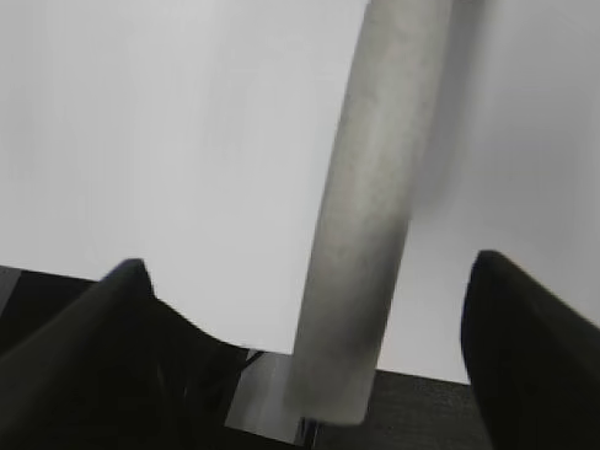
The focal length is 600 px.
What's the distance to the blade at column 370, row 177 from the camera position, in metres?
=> 0.113 m
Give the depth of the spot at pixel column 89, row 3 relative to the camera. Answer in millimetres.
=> 243 mm
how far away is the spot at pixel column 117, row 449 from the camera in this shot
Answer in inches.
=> 4.1 in
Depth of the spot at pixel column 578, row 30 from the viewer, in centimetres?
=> 23.3 cm
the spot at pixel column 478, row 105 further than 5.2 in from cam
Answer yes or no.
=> Yes
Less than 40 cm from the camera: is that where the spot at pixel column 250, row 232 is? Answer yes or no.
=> Yes
